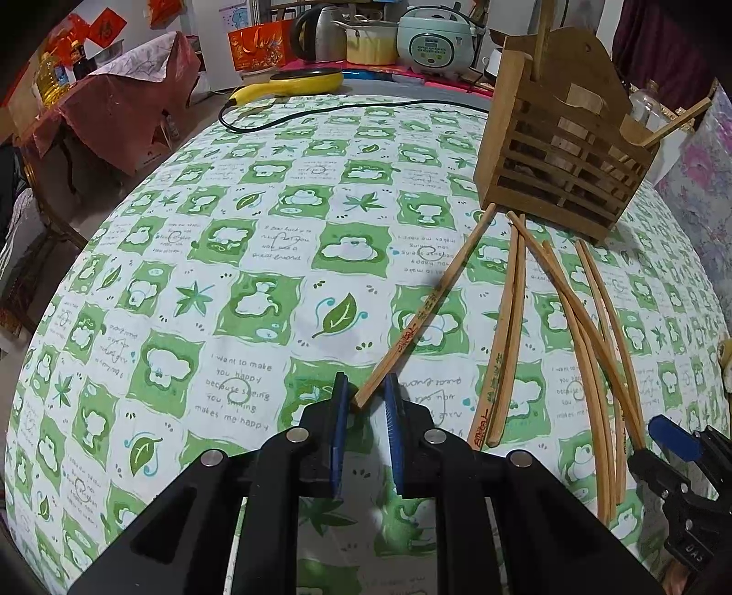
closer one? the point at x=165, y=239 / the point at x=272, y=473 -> point at x=272, y=473
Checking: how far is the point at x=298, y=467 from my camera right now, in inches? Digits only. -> 2.6
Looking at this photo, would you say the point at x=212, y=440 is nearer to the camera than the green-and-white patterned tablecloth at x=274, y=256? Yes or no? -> yes
